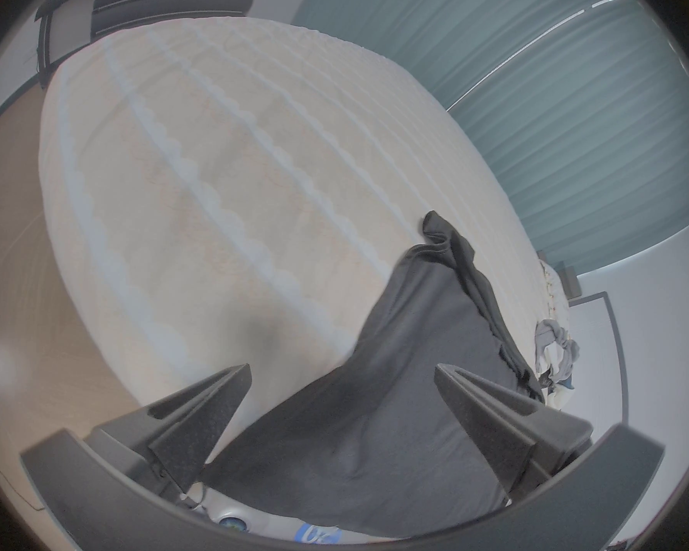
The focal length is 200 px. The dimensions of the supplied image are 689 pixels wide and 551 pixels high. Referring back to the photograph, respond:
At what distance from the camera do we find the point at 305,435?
10.3 centimetres

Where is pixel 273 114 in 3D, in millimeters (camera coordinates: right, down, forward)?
(-74, -168, 166)

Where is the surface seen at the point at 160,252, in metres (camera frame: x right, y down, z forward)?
(-0.110, -0.013, 0.093)

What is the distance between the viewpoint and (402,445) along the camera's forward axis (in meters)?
0.132

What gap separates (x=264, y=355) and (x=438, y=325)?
16.4 cm

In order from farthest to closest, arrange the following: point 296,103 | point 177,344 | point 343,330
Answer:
point 296,103, point 343,330, point 177,344

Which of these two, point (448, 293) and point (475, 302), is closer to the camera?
point (448, 293)

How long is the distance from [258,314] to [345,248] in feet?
0.289

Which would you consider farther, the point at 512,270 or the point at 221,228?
the point at 512,270

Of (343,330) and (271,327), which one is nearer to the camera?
(271,327)

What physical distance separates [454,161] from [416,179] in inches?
11.61

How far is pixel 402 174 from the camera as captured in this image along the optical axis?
0.850 feet

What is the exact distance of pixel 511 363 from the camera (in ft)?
0.931

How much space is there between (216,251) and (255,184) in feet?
0.206

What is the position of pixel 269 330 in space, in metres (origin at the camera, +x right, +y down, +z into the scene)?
(-0.047, 0.034, 0.118)

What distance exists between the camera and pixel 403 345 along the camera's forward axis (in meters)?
0.158

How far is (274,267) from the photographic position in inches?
5.16

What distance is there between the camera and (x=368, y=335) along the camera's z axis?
5.83 inches

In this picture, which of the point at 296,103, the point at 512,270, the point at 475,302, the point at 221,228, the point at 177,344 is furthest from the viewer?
the point at 512,270

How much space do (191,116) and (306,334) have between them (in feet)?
0.690

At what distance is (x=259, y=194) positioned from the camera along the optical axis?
0.455 ft

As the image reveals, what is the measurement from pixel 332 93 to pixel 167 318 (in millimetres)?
352

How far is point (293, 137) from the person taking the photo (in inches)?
6.77
